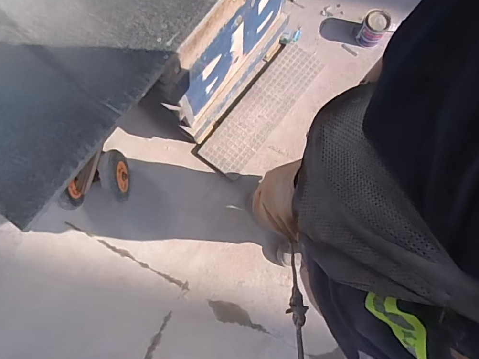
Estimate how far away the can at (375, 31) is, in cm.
144.7
